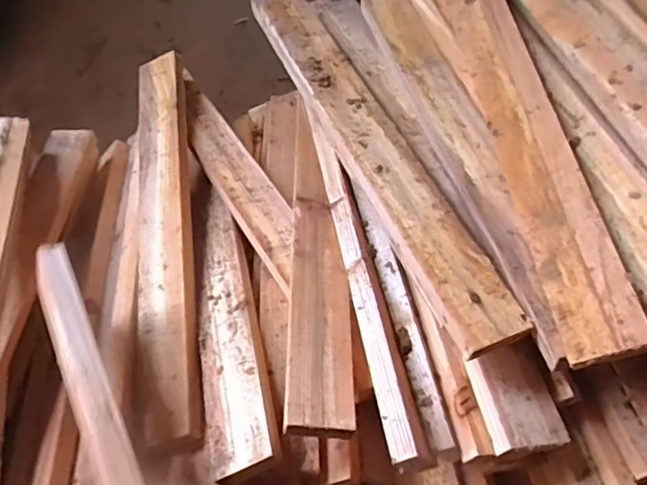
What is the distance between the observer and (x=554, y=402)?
418 mm

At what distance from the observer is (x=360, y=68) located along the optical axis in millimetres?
608

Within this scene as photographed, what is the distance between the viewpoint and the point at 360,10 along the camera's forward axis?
65.8 centimetres

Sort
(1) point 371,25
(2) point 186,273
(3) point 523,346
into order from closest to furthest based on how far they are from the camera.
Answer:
(3) point 523,346, (2) point 186,273, (1) point 371,25

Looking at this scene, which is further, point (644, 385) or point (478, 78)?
point (478, 78)

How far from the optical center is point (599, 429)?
0.429m

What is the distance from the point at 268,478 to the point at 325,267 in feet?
0.605

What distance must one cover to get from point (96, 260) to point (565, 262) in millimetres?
497

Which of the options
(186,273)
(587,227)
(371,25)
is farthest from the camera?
(371,25)

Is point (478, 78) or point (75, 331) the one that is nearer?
point (75, 331)

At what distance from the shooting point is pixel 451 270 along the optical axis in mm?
424

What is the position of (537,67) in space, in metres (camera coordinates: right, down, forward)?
(0.191, -0.156, 0.498)

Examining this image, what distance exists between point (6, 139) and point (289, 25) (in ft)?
1.124

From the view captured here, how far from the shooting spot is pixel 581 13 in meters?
0.514

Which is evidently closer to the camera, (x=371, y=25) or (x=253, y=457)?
(x=253, y=457)

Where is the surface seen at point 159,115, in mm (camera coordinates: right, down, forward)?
(-190, -147, 648)

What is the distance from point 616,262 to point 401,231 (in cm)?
15.4

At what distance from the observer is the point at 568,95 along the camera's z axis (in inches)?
18.62

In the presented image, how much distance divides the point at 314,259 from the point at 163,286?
14.7cm

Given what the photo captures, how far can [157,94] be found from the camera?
2.191ft

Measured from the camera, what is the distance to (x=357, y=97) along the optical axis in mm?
541

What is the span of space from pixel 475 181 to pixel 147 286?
319 mm

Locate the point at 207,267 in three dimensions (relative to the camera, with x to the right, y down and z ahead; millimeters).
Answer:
(-116, 25, 559)
